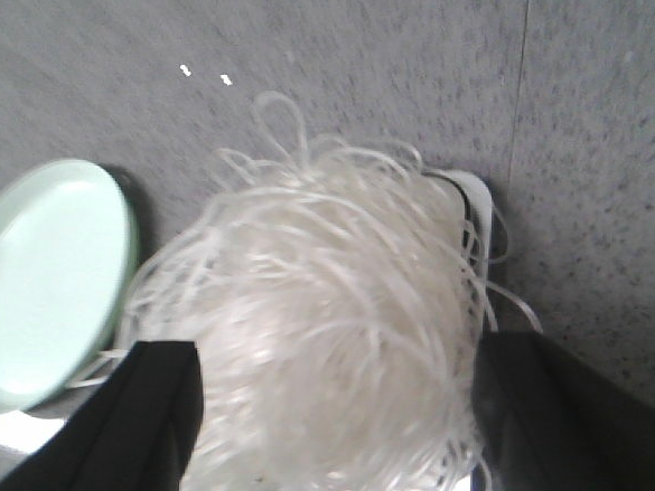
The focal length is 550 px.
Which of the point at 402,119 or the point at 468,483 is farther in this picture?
the point at 402,119

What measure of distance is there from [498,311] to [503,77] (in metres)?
0.13

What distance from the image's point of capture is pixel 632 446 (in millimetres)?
73

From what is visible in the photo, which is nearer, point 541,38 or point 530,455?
point 530,455

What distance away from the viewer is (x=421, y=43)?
1.068 ft

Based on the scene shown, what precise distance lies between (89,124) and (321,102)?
215 millimetres

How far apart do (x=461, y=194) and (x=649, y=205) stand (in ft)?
0.27

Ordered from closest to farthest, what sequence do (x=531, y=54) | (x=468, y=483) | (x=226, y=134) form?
(x=468, y=483)
(x=531, y=54)
(x=226, y=134)

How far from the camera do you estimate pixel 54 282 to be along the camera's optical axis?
398 mm

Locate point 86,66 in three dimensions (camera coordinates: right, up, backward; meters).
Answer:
(-0.209, 0.156, -0.476)

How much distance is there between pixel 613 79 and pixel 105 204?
32.8cm

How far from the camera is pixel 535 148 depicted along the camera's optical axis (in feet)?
0.90

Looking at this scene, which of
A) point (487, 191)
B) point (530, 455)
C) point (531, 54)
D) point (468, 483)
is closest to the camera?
point (530, 455)

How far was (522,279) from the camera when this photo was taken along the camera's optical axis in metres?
0.26

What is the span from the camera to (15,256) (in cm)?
42.8

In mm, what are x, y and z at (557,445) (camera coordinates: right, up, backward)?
(31, -27, -75)

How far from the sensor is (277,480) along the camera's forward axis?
0.694ft

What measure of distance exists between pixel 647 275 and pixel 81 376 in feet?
1.04

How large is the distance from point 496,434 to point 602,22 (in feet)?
0.86

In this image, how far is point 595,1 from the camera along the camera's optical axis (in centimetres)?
28.5

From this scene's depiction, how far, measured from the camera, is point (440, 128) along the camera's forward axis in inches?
11.81

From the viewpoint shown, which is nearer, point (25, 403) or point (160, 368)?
point (160, 368)

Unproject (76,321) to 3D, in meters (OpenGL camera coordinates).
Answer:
(-0.169, -0.051, -0.374)
